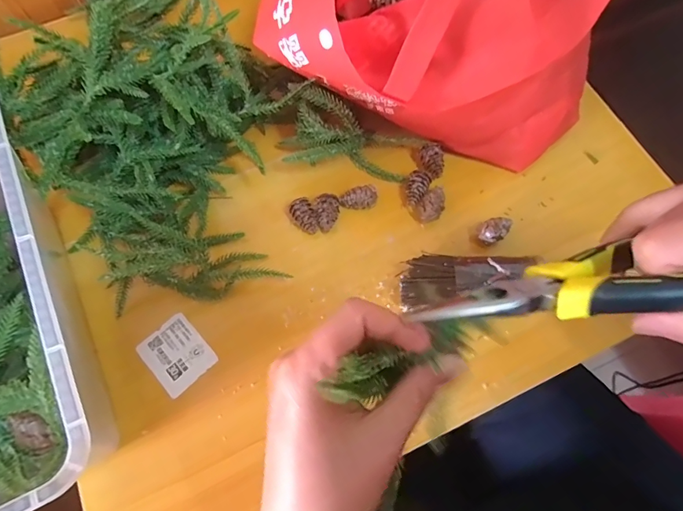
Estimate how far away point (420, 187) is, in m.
0.392
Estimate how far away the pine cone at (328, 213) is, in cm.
39.7
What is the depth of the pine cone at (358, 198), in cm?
39.9
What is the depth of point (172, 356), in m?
0.362
